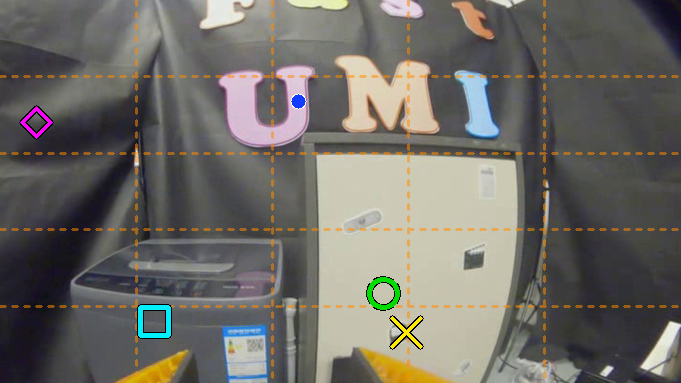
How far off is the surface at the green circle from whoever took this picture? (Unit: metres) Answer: 0.415
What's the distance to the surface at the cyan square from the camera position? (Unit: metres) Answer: 0.333
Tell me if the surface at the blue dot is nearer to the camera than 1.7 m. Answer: yes
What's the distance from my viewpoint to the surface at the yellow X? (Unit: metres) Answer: 0.426
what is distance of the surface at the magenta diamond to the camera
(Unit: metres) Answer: 0.401
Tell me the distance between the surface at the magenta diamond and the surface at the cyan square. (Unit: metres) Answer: 0.545
